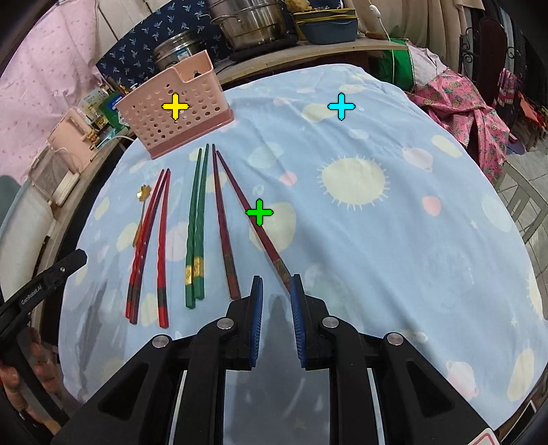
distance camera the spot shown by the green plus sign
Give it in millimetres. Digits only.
194
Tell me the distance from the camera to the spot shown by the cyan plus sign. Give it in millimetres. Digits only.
258
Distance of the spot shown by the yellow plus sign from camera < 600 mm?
Yep
